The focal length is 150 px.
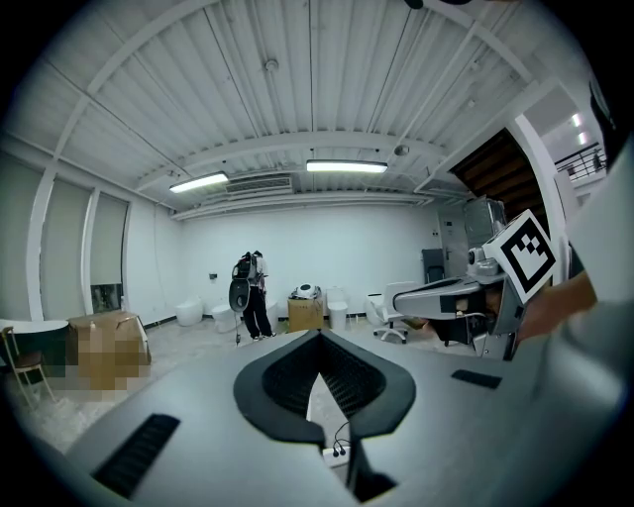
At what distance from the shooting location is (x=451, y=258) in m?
3.23

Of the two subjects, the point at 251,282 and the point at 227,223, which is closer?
the point at 251,282

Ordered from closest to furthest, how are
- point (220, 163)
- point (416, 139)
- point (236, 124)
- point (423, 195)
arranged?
point (236, 124) → point (416, 139) → point (220, 163) → point (423, 195)

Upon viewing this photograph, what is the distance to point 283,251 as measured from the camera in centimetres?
321.6

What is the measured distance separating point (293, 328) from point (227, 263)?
2.16 meters

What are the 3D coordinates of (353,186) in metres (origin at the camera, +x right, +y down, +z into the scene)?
(0.822, -1.528, 3.174)

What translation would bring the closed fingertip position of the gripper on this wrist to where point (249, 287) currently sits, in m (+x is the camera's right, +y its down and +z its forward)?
(-0.883, 0.385, 1.702)

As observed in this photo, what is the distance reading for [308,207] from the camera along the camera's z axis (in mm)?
3280

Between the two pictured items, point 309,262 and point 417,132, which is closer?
point 417,132

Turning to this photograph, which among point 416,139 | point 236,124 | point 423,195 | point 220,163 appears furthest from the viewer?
point 423,195

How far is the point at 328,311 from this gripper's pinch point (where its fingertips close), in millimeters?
3162

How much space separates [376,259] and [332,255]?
100.9 cm

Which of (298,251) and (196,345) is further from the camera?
(298,251)

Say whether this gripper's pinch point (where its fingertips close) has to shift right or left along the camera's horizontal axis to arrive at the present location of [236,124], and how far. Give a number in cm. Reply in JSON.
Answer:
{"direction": "left", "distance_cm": 101.4}

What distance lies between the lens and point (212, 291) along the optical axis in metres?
3.12

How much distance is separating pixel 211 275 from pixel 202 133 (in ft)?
9.63

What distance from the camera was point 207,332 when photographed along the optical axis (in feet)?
7.62

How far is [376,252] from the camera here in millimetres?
3213

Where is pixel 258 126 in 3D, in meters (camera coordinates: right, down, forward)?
(-0.744, -1.620, 1.481)

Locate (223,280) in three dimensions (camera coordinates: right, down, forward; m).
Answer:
(-2.190, 0.632, 3.148)

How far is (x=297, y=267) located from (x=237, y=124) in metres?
2.70

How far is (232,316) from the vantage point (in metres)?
2.56

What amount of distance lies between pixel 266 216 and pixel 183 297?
3.07 metres

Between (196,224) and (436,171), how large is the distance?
5.43m

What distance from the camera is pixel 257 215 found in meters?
3.29

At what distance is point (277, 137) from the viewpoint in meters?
1.67

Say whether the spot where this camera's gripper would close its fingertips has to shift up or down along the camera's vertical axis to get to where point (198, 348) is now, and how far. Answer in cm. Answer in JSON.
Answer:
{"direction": "down", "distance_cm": 142.0}
